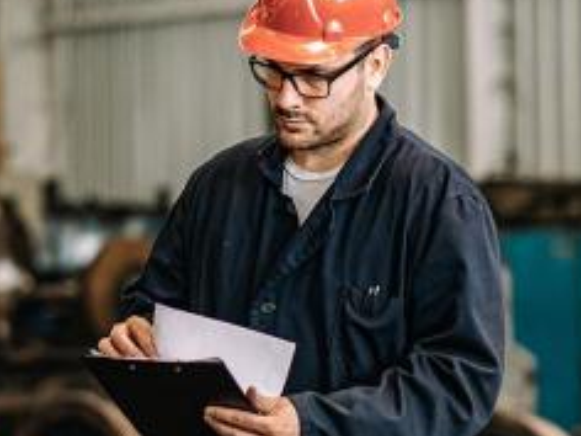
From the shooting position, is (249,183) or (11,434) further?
(11,434)

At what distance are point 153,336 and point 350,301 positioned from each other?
291 millimetres

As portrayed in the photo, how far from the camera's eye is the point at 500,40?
13.3m

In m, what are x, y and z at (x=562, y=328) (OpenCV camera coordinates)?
(1.27, 0.52, 10.87)

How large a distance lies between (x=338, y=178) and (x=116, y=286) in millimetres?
7881

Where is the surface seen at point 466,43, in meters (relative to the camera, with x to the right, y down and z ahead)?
(1.01, -1.01, 13.36)

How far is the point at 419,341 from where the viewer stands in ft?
10.3

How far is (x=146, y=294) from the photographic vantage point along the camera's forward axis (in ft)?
11.3

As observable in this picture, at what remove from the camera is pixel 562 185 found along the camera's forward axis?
1138 cm

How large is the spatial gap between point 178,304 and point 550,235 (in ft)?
24.7

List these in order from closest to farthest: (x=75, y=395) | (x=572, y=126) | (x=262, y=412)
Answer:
1. (x=262, y=412)
2. (x=75, y=395)
3. (x=572, y=126)

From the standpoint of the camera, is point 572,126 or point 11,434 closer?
point 11,434

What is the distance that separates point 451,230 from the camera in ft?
10.3

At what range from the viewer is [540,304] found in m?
10.8

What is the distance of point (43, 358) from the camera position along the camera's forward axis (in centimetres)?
1152

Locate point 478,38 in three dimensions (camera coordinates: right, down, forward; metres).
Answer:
(1.08, -1.03, 13.25)

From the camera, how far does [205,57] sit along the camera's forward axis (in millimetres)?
14786

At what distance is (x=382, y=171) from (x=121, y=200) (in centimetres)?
1218

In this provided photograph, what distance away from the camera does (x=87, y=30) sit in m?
15.5

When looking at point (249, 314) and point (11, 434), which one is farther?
point (11, 434)

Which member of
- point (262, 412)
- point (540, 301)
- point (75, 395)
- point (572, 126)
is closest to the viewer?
point (262, 412)

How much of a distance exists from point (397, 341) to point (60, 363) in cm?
841

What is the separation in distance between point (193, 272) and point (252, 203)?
16cm
